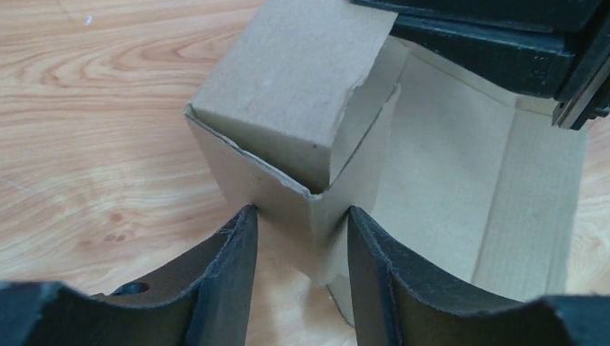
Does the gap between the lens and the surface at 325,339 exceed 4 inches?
yes
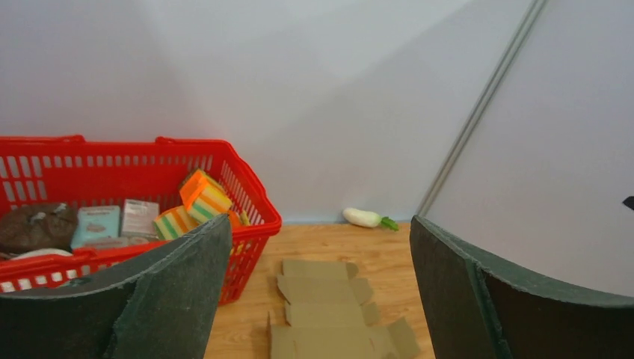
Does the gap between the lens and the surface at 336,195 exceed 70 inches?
no
